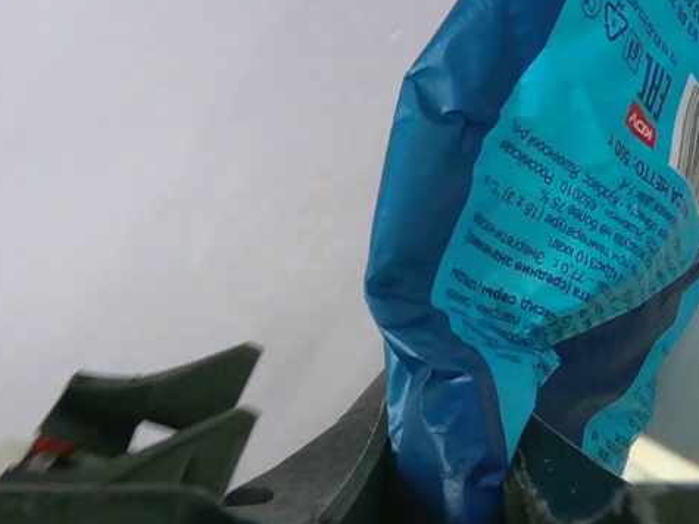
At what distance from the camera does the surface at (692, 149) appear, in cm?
13 cm
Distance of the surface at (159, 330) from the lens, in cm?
75 cm
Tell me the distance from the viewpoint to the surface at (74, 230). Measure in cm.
68 cm
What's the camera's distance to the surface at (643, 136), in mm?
114 mm
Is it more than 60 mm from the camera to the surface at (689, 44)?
Yes
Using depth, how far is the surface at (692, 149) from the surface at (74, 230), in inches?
26 in
